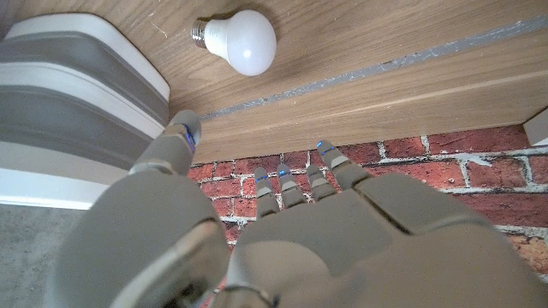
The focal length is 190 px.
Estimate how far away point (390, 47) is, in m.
0.25
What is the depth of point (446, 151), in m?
0.42
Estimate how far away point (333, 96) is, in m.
0.35
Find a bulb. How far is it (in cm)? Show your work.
Pixel: (240, 38)
Edge pixels: (213, 19), (273, 58)
Span in pixels = sqrt((273 - 213)^2 + (58 - 19)^2) = 72 px
Real span: about 7.5 cm
Depth = focal length * real span / span in pixels = 190 * 7.5 / 72 = 19.8 cm
